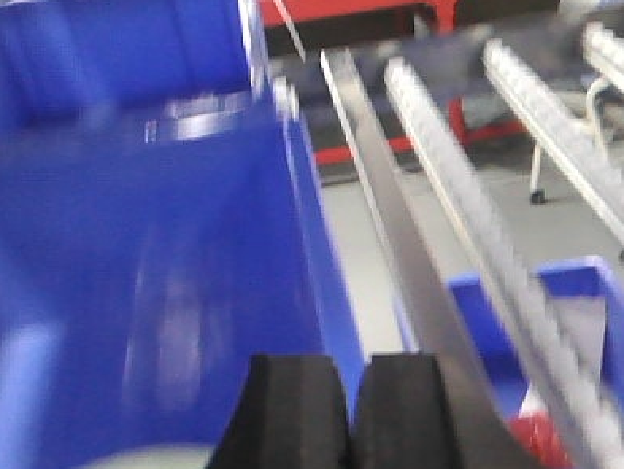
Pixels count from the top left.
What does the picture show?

A blurry close view of blue bins beside metal rails, with dark gripper fingers at the bottom edge and a red frame and grey floor behind.

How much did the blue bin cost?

The photo can't show what it cost.

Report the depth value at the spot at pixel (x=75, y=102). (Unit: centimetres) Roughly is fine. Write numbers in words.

one hundred three centimetres

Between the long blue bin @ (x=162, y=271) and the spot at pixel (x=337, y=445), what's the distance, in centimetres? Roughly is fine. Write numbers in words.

sixty centimetres

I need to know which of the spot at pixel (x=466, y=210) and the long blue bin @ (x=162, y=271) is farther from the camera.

the spot at pixel (x=466, y=210)

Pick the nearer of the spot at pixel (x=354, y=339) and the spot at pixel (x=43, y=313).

the spot at pixel (x=354, y=339)

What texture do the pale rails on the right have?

Ridged, with rows of small bumps

